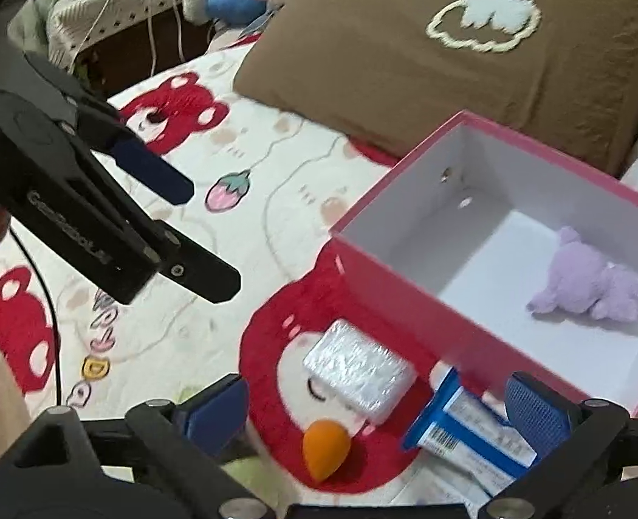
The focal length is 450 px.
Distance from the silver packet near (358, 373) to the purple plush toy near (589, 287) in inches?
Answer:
8.7 inches
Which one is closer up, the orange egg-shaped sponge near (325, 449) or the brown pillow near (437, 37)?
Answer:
the orange egg-shaped sponge
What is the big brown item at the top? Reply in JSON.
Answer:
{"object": "pillow"}
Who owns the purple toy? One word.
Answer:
Unknown
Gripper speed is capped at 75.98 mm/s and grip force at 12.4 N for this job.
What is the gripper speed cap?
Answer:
75.98 mm/s
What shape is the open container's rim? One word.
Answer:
Rectangular
